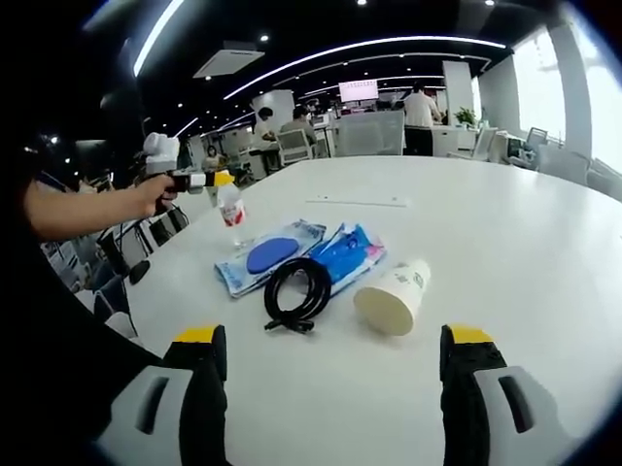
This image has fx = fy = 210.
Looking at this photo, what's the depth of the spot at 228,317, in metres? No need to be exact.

I'd say 0.28 m.

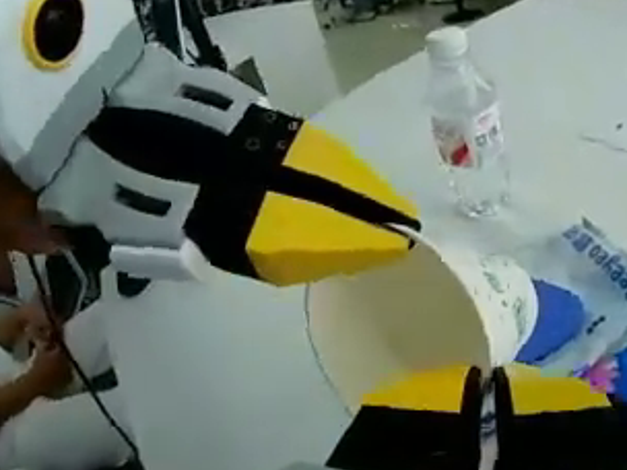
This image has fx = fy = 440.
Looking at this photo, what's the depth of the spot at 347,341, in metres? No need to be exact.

I'd say 0.16 m.

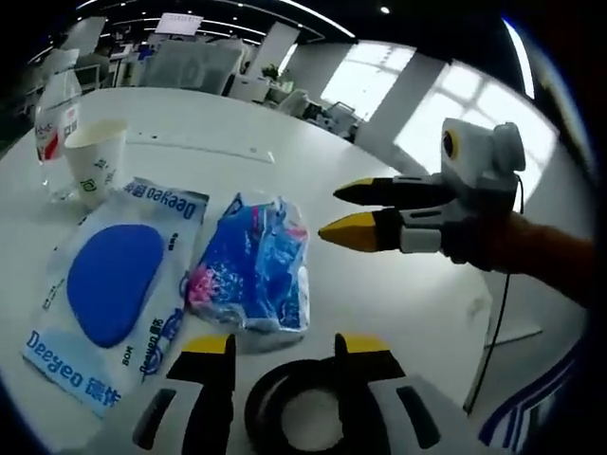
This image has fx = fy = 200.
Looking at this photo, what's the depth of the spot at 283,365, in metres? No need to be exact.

I'd say 0.14 m.

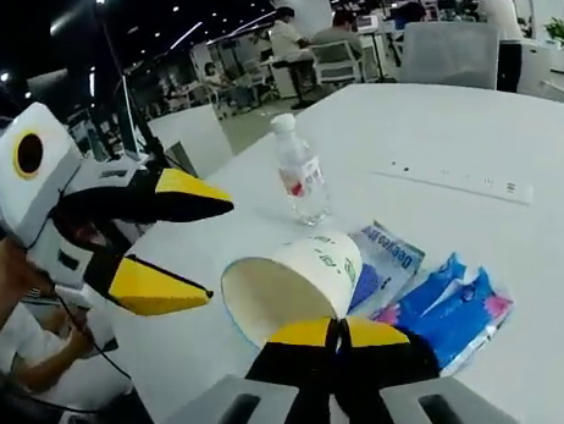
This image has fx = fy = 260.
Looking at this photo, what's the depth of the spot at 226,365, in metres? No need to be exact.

I'd say 0.29 m.

